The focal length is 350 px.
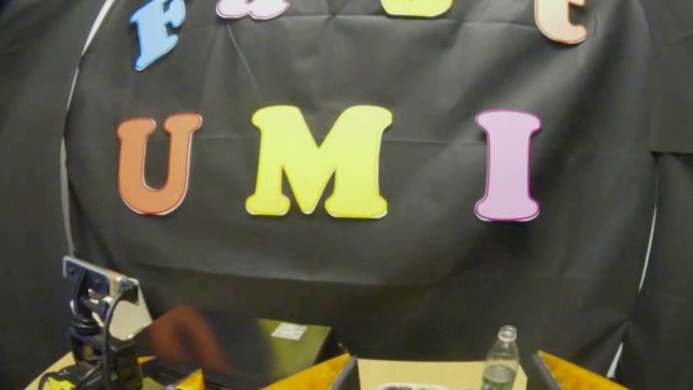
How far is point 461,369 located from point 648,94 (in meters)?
1.00

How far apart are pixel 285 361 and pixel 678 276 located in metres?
0.88

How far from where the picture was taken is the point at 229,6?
0.82m

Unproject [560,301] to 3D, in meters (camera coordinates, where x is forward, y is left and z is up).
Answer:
(0.717, -0.539, -0.311)

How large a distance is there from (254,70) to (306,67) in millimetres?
141

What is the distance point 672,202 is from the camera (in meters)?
0.56

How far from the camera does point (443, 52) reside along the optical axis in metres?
0.78

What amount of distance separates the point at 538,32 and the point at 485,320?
899mm

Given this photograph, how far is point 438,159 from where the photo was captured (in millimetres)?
785

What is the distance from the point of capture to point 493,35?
2.464ft

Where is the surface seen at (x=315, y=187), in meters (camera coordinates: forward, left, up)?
(0.830, 0.076, 0.021)

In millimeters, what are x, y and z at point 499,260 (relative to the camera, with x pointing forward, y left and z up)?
(750, -362, -178)

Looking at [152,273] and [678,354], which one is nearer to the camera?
[678,354]

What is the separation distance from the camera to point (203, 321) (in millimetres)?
565

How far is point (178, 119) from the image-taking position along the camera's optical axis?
2.710 ft

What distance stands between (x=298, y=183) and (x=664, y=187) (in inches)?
37.26

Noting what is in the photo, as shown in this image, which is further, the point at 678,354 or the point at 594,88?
the point at 594,88

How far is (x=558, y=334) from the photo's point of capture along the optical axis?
0.72m

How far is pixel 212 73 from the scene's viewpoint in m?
0.82

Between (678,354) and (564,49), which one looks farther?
(564,49)

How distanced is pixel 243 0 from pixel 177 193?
0.64 m
